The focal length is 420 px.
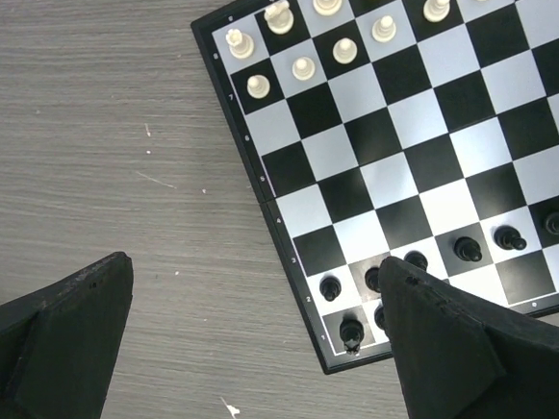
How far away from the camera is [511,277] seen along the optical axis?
0.290 meters

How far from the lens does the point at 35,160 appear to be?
13.69 inches

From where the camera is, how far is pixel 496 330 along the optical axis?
3.14 inches

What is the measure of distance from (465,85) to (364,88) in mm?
65

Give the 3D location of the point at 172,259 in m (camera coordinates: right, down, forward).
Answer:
(-0.089, 0.042, 0.342)

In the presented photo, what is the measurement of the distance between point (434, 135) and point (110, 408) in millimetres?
357

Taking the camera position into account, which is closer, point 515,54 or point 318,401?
point 515,54

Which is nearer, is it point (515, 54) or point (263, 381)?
point (515, 54)

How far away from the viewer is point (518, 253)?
288 mm

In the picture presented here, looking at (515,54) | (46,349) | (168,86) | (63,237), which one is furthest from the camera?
(63,237)

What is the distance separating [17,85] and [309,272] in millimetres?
289

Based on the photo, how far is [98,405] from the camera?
0.115m

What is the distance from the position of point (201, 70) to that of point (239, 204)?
4.22 inches

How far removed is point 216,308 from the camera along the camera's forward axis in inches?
13.45

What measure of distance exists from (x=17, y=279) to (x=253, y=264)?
220 millimetres

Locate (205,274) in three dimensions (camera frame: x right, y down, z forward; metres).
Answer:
(-0.061, 0.053, 0.339)

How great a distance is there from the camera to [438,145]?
0.287m

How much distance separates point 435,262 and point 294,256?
0.326ft

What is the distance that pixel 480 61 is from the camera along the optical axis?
0.277m

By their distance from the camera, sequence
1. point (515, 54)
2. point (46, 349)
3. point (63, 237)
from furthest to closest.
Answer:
point (63, 237), point (515, 54), point (46, 349)

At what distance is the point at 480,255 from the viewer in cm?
28.6

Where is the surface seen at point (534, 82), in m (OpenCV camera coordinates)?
(0.164, -0.082, 0.274)

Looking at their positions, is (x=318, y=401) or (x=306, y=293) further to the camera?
(x=318, y=401)
